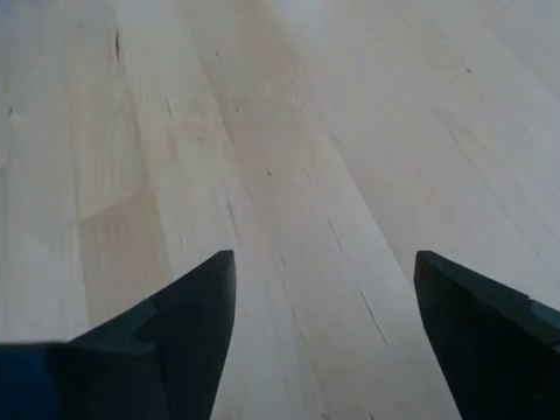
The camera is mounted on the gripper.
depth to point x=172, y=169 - 20.1 centimetres
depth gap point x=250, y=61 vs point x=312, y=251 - 5.6 centimetres
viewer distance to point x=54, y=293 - 19.1 centimetres
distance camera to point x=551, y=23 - 17.1 centimetres
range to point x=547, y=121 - 15.3 centimetres
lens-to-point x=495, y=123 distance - 16.0 centimetres
